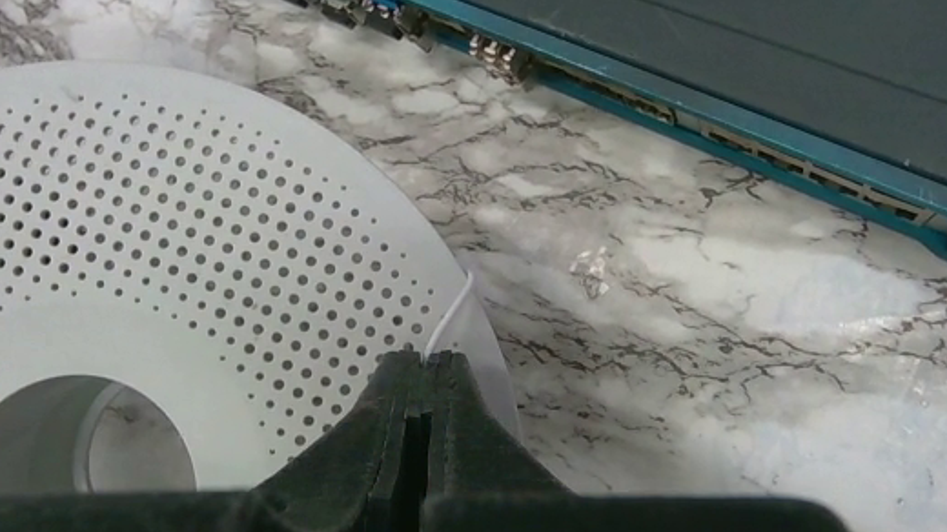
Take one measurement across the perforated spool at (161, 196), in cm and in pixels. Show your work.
Physical size ≈ 7.8 cm
Edge pixels: (158, 70), (168, 414)
Size in pixels = √((168 - 158)² + (414 - 70)²) = 344 px
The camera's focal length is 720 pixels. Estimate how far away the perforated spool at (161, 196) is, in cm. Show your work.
Depth = focal length × physical size / size in pixels = 720 × 7.8 / 344 = 16.3 cm
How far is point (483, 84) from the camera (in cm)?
23.8
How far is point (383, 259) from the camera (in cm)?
15.7
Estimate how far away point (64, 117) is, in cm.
16.5
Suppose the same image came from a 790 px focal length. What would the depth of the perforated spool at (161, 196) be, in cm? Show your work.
Depth = focal length × physical size / size in pixels = 790 × 7.8 / 344 = 17.9 cm
